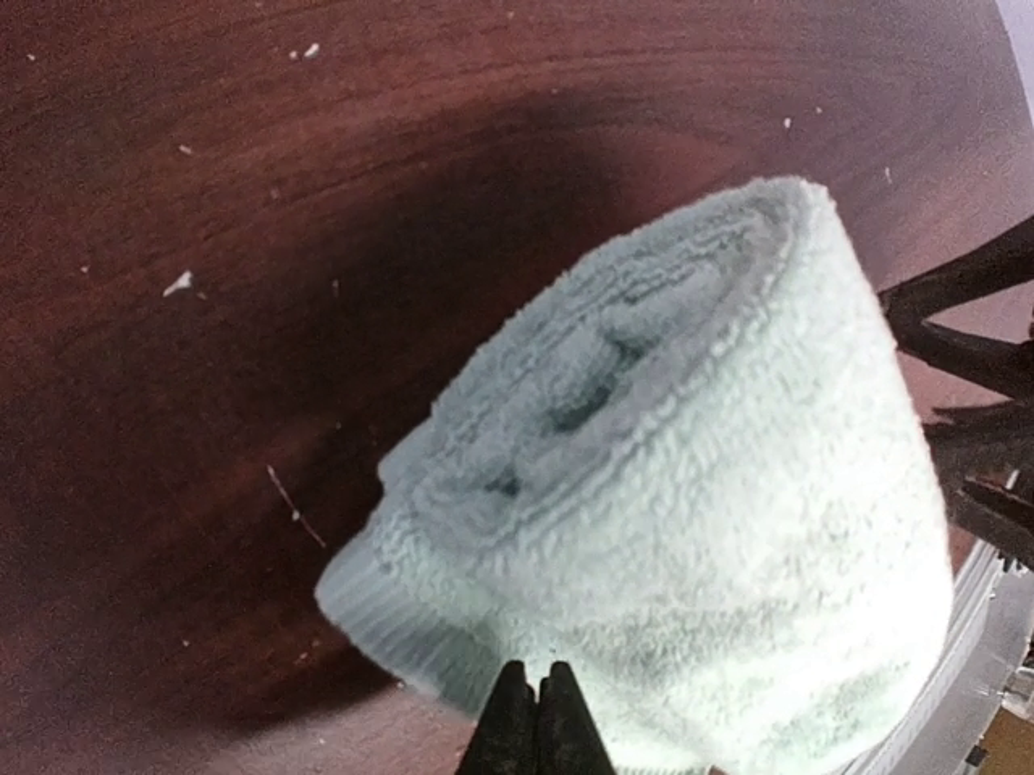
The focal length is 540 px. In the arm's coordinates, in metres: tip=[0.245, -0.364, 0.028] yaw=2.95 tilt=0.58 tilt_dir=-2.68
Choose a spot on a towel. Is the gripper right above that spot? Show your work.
Towel: pixel (669, 491)
Where the gripper would land: (494, 640)
Gap right in the picture ≈ 0.005 m
Gap up in the picture ≈ 0.044 m
Picture right, in the arm's axes = (cos(yaw), sin(yaw)) = (cos(2.95), sin(2.95)) = (-0.982, 0.190)
Picture up, in the arm's axes = (-sin(yaw), cos(yaw)) = (-0.190, -0.982)
Move = gap right × picture right + gap up × picture up = 0.005 × (-0.982, 0.190) + 0.044 × (-0.190, -0.982) = (-0.013, -0.042) m
Target = tip + move = (0.245, -0.364) + (-0.013, -0.042) = (0.232, -0.406) m
Length of the move = √((-0.013)² + (-0.042)²) = 0.044 m
Lined up (within 0.02 m)? 0.044 ≥ 0.02, so no
